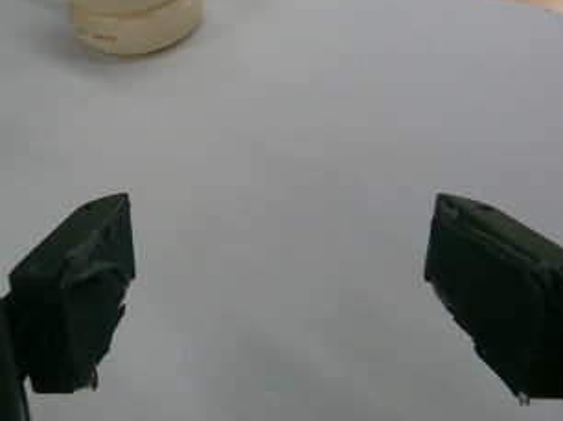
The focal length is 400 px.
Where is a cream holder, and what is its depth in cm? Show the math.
Location: (133, 15)
Endpoints: (70, 17), (199, 17)
Apparent size = 199 - 70 = 129 px
True size ≈ 9.1 cm
Distance = focal length * true size / apparent size = 400 * 9.1 / 129 = 28.2 cm
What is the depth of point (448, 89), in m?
0.251
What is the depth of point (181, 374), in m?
0.161
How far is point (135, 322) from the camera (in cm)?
17.5
